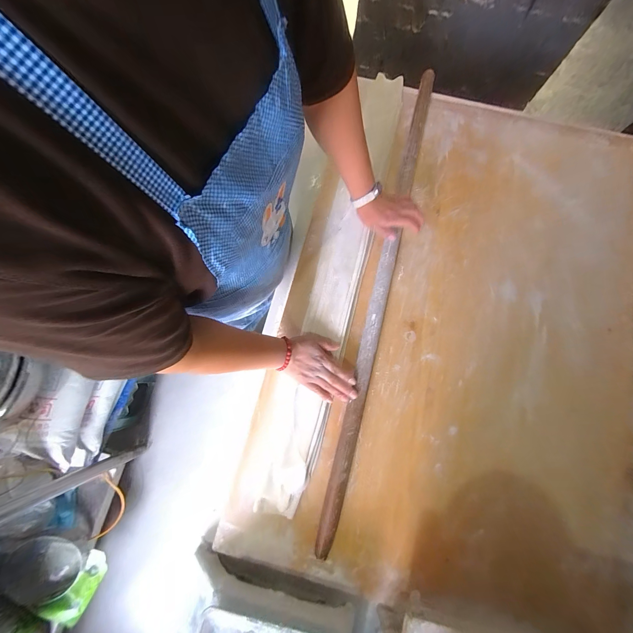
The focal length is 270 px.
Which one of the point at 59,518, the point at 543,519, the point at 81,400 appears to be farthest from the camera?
the point at 59,518

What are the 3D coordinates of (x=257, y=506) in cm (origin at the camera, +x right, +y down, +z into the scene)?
(-11.6, 37.2, 52.1)

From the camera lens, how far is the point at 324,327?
0.60m

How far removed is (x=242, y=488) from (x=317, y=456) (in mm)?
162

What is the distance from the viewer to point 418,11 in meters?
1.04

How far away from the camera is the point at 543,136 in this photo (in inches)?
27.91

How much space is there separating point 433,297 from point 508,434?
33.1 centimetres

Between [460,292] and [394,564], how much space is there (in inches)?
23.20

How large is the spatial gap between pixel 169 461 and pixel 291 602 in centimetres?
112.1

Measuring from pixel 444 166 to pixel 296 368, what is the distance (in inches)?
25.28

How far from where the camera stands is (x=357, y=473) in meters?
0.55

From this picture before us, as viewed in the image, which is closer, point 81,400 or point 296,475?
point 296,475

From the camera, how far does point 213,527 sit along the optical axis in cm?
128.1

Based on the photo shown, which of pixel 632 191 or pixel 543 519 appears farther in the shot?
pixel 632 191

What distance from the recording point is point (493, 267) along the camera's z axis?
0.65m

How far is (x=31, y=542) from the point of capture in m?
1.01

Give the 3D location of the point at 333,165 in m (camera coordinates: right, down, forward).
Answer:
(0.043, -0.377, 0.665)

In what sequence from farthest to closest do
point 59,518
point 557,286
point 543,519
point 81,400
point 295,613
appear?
1. point 59,518
2. point 81,400
3. point 557,286
4. point 543,519
5. point 295,613

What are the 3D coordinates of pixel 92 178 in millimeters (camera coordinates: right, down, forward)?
(-127, -78, 151)

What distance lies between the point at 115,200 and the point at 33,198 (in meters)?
0.04

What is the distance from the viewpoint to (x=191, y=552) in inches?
47.26

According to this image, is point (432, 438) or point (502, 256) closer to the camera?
point (432, 438)

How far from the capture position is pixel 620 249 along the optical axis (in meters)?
0.67
